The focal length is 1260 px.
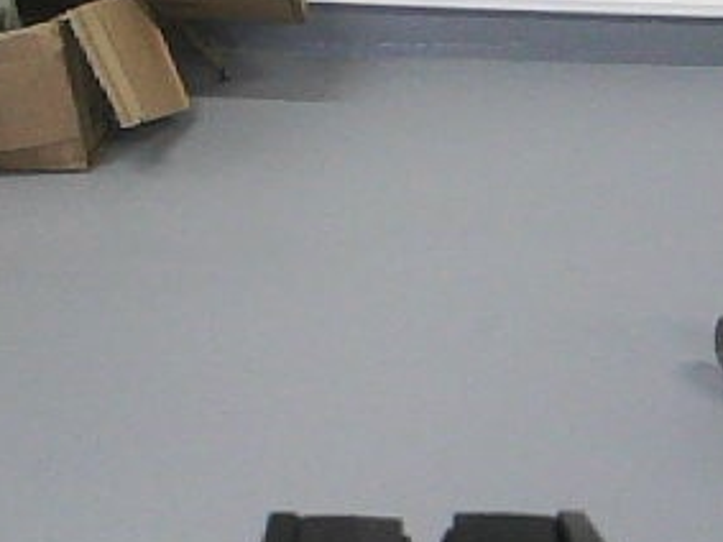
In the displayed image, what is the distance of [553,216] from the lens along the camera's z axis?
6.626 ft

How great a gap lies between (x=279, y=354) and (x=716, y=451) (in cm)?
57.6

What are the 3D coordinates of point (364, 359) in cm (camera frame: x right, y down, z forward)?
(0.4, 11.7, 168.3)

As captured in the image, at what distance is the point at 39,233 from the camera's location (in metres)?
1.969

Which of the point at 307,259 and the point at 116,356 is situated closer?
the point at 116,356

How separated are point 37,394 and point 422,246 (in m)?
0.620

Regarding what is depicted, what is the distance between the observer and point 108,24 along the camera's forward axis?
2.124m

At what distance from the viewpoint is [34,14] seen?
7.211 feet

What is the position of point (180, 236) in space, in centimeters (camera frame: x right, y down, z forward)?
(-27.6, -5.3, 195.9)

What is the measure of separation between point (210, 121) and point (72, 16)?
35.4 centimetres

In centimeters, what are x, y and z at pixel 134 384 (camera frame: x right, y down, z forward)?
(-28.9, 14.5, 163.6)

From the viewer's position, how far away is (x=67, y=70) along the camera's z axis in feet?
6.760

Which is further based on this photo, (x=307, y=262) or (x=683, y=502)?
(x=307, y=262)

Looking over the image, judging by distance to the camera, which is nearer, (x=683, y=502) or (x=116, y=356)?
(x=683, y=502)

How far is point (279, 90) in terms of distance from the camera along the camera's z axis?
8.009 ft

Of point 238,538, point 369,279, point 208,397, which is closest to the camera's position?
point 238,538

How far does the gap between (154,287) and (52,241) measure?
0.217 m

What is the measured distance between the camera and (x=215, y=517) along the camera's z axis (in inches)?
56.21

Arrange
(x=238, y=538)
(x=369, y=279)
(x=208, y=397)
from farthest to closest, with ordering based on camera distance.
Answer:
(x=369, y=279)
(x=208, y=397)
(x=238, y=538)

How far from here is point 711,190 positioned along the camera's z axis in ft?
6.845

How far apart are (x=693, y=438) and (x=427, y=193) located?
70.0 cm

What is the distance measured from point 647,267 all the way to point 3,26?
1.060 metres

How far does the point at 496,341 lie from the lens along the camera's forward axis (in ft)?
5.630
